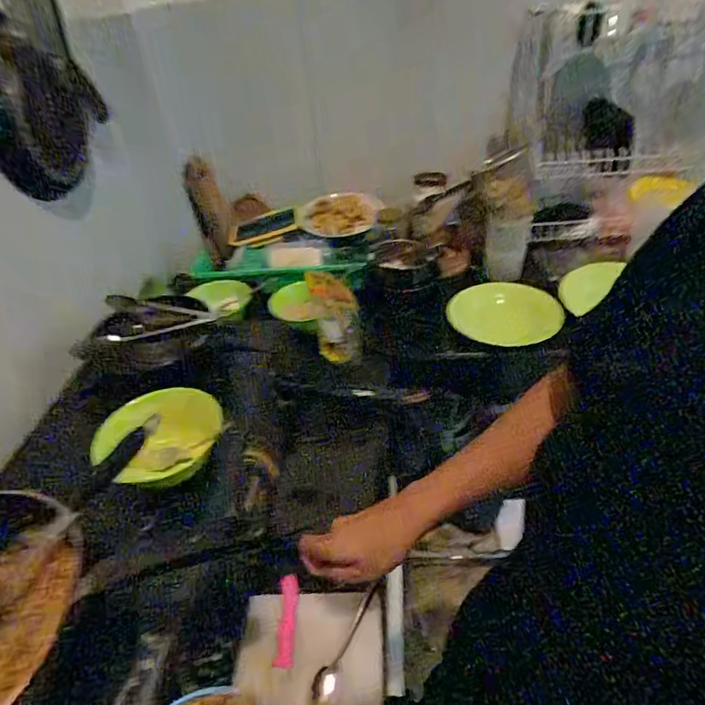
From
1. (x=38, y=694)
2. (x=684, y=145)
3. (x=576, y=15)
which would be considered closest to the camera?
(x=38, y=694)

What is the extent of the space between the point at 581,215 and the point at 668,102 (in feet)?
0.913

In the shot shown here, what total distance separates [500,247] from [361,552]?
2.648 ft

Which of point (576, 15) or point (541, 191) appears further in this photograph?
point (541, 191)

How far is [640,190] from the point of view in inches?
41.74

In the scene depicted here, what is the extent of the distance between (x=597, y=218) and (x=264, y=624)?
104.3cm

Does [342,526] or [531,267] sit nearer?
[342,526]

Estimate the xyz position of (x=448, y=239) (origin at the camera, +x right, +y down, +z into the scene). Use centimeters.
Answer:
(21.1, -24.9, 107.0)

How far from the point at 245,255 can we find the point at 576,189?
777 mm

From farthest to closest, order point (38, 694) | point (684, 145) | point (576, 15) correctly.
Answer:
point (684, 145)
point (576, 15)
point (38, 694)

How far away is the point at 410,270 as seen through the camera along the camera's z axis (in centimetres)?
105.7

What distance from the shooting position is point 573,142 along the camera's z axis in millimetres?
1032

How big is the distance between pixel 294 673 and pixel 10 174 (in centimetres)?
90.9

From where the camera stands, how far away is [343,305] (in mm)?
1022

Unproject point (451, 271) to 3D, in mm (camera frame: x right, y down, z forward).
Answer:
(225, -185, 1108)

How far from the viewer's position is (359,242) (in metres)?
1.143

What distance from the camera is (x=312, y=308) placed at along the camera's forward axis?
105.3 centimetres

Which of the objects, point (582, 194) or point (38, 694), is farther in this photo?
point (582, 194)

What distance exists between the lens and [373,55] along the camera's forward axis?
2.078ft

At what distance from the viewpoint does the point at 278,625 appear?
0.594m

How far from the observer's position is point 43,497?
51.2 centimetres

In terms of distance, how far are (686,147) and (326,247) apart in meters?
0.808

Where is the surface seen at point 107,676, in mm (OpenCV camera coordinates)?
(-230, 304, 457)
